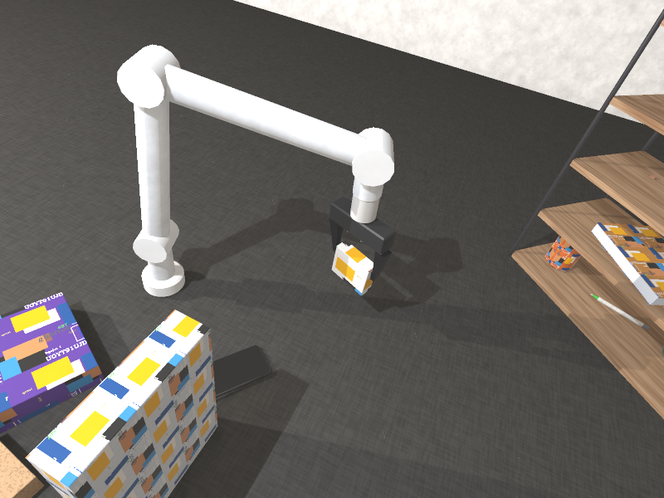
[request] Say which is more distant from the camera: the phone @ (239,369) or the box @ (138,420). Answer in a sentence.
[reply] The phone is further away.
[request] Range to the point at (472,453)? Tell me briefly.
[reply] Maybe 748 mm.
[request] Estimate the distance from the camera to the point at (328,121). Tell me briefly.
[reply] 1574 mm.
[request] Give me the direct distance from the phone @ (239,369) to the box @ (138,420). Tell me briefly.
[reply] Straight line: 348 mm.
[request] In this picture, how far from the camera is the point at (298,302)? Tell me briefly.
[reply] Depth: 932 mm.
[request] What is the distance between the point at (18,476) and the point at (328,121), measured point to point? Tell me briefly.
[reply] Roughly 1344 mm in a straight line.
